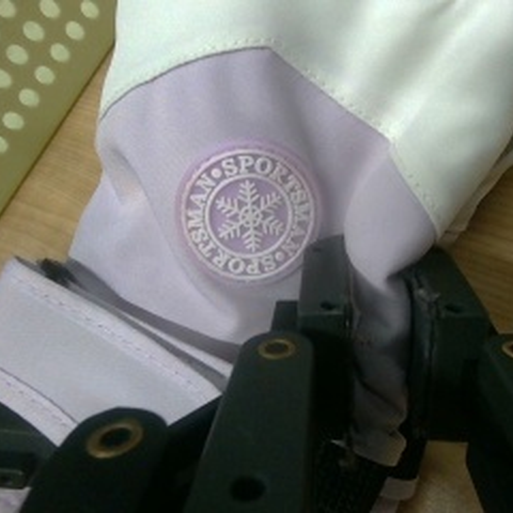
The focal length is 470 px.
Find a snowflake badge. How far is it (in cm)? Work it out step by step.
Pixel: (249, 212)
Endpoints: (182, 226), (315, 204)
Size in pixels = √((315 - 182)² + (226 - 204)²) = 135 px
True size ≈ 2.7 cm
Distance = focal length × true size / size in pixels = 470 × 2.7 / 135 = 9.4 cm
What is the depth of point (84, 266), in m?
0.109
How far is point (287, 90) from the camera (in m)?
0.088
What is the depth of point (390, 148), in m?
0.087
